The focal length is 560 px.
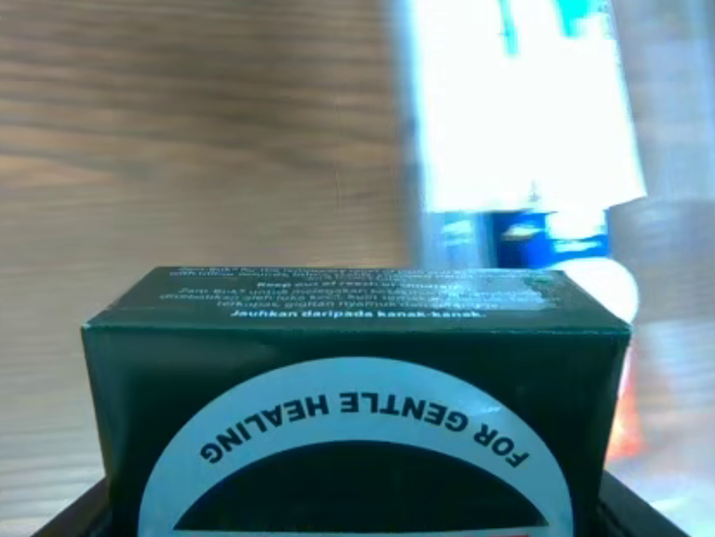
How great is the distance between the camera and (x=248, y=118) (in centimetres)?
30.4

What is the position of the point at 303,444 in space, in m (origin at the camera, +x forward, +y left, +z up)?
(0.065, 0.006, -0.021)

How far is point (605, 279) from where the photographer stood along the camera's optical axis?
31.0 cm

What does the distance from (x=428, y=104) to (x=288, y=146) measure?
0.255 feet

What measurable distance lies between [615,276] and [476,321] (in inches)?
10.94

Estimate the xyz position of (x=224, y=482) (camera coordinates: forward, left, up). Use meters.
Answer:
(0.067, 0.016, -0.026)

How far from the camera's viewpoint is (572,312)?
2.73 inches

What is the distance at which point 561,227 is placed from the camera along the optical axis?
30.6 cm

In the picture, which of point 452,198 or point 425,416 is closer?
point 425,416

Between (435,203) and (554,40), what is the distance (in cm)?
10.8

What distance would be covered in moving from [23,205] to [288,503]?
0.265 metres

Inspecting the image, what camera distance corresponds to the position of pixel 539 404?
66 mm

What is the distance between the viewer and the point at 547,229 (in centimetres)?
30.4

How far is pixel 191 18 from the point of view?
30.2 cm

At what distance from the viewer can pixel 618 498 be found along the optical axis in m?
0.072

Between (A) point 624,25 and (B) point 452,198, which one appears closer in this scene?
(B) point 452,198

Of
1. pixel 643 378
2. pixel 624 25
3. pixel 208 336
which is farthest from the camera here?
pixel 624 25

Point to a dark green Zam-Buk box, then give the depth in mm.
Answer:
(355, 423), 65 mm
